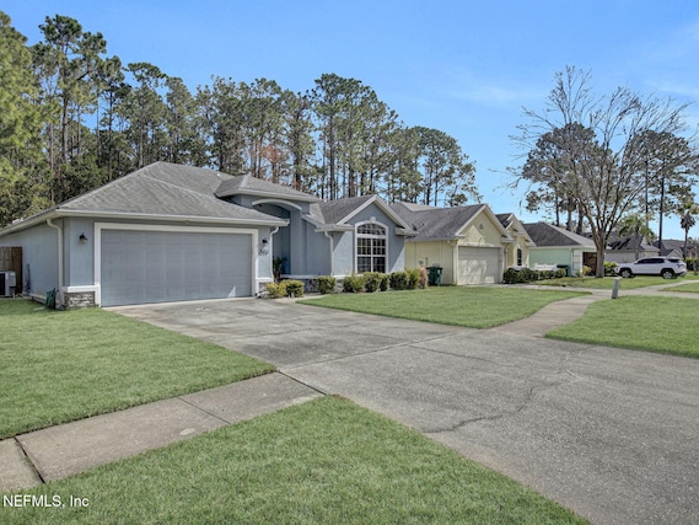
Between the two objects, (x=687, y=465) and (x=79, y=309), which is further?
(x=79, y=309)

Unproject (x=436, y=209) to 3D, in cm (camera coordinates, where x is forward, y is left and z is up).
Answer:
(2884, -588, 357)

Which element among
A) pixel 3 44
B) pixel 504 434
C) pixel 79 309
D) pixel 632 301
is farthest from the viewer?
pixel 3 44

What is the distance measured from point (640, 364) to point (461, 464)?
492 centimetres

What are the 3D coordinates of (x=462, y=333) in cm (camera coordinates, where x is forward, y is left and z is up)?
(901, -238, -150)

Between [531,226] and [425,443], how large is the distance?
38.9m

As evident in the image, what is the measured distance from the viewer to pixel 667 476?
128 inches

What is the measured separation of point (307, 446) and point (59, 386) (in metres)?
3.43

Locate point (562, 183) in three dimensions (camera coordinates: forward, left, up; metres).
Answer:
(28.59, -14.17, 5.25)

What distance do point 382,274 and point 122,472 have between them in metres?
17.0

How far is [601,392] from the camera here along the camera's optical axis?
5.24 metres

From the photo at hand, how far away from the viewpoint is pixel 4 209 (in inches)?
958

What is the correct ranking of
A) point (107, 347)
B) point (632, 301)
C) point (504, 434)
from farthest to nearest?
point (632, 301), point (107, 347), point (504, 434)

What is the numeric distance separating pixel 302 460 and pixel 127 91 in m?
42.9

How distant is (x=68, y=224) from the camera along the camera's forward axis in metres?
12.1

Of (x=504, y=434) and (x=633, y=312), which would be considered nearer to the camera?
(x=504, y=434)

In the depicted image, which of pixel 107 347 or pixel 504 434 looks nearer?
pixel 504 434

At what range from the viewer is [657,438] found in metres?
3.93

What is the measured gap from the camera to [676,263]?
102ft

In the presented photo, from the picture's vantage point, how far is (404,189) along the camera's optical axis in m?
46.4

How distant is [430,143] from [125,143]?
111 feet

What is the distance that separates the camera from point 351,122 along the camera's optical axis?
40.3 metres

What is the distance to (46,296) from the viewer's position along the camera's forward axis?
1346cm
